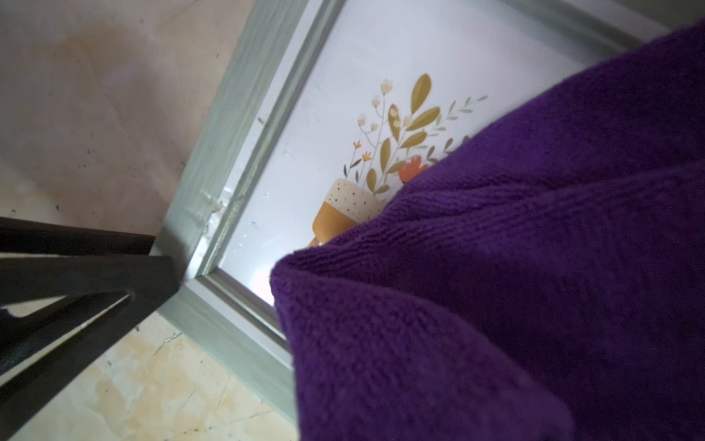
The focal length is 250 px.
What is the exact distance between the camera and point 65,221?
0.492 ft

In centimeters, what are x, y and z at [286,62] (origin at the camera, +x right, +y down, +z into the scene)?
(-2.7, -6.0, 10.2)

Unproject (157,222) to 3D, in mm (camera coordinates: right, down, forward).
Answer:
(-106, 1, 135)

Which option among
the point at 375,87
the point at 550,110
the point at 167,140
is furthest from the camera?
the point at 167,140

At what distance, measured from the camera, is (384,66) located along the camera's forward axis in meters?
0.10

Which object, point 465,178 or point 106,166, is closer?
point 465,178

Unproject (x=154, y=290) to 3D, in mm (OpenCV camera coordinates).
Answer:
(-81, 27, 102)

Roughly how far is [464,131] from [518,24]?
0.126 ft

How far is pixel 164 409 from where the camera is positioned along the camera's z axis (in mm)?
143

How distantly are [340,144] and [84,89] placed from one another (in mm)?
156

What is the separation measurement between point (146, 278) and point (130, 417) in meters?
0.11

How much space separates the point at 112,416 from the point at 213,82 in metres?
0.19

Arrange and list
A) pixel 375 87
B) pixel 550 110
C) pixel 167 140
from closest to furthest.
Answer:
pixel 550 110 < pixel 375 87 < pixel 167 140

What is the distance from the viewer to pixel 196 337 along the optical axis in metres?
0.12

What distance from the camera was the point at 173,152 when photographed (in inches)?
5.12

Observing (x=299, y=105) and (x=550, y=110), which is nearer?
(x=550, y=110)

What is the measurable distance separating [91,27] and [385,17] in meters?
0.16

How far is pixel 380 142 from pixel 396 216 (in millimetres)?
32

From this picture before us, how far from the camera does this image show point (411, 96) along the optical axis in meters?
0.10

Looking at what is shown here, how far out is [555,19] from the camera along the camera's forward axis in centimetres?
8.6

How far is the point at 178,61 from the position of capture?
0.414 ft

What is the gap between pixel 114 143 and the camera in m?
0.14

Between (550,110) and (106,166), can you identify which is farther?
(106,166)
